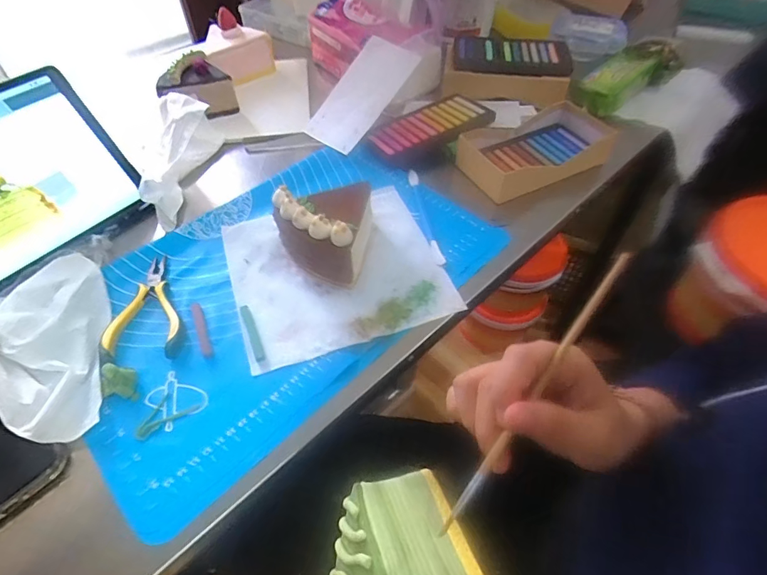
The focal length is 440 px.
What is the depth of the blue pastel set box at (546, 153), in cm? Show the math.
Opposite edges: (465, 176), (605, 122)
True span ~ 17.7 cm
Span in pixels = sqrt((605 - 465)**2 + (176 - 122)**2) = 150 px
Distance from the camera = focal length * true span / span in pixels = 440 * 17.7 / 150 = 51.9 cm
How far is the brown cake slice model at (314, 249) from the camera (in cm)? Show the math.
Opposite edges: (347, 185), (346, 286)
True span ~ 9.5 cm
Span in pixels = sqrt((347 - 346)**2 + (286 - 185)**2) = 101 px
Distance from the camera = focal length * true span / span in pixels = 440 * 9.5 / 101 = 41.4 cm
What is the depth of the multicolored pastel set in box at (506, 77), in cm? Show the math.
Opposite edges: (445, 63), (570, 79)
True span ~ 17.4 cm
Span in pixels = sqrt((570 - 445)**2 + (79 - 63)**2) = 126 px
Distance from the camera = focal length * true span / span in pixels = 440 * 17.4 / 126 = 60.8 cm
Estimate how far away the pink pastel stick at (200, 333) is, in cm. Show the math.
Opposite edges: (195, 302), (209, 358)
True span ~ 4.9 cm
Span in pixels = sqrt((209 - 195)**2 + (358 - 302)**2) = 58 px
Distance from the camera = focal length * true span / span in pixels = 440 * 4.9 / 58 = 37.2 cm
